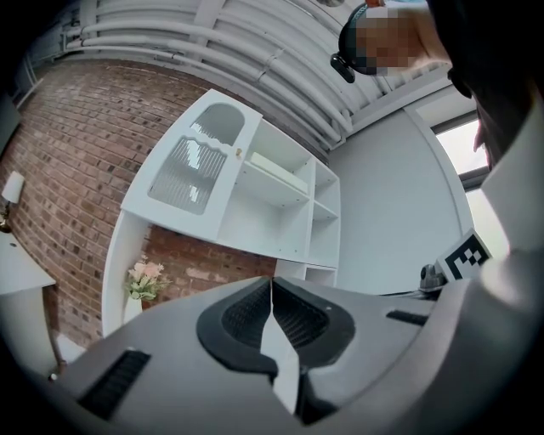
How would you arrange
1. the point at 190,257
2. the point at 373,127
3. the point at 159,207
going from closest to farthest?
the point at 159,207 < the point at 190,257 < the point at 373,127

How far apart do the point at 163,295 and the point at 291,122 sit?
1.765 m

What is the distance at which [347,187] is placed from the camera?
1.205m

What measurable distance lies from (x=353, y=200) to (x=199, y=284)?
1.369 meters

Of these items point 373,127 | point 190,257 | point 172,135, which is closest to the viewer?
point 172,135

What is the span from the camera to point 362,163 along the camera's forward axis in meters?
1.117

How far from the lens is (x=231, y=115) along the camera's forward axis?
0.474m

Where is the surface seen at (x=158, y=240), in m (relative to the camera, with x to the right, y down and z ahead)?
(-0.554, 0.118, 0.499)

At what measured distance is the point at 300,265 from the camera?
1.889 ft

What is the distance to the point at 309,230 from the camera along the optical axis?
0.612 meters

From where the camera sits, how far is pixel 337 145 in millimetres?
1269

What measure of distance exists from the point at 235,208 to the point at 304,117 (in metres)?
1.177

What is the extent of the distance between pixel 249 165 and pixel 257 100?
106.9cm

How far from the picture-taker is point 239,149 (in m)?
0.454

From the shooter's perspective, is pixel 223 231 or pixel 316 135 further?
pixel 316 135

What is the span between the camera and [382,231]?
814 mm

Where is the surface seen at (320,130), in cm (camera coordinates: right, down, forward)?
(52.0, -91.8, 117.7)

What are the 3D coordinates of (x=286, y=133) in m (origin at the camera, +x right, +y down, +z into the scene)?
(0.150, -0.845, 1.182)

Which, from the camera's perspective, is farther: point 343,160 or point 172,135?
point 343,160

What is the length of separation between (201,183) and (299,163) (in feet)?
2.201

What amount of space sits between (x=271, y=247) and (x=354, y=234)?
2.520 feet

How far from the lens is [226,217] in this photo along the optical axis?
25.06 inches

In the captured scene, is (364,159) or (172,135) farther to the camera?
(364,159)
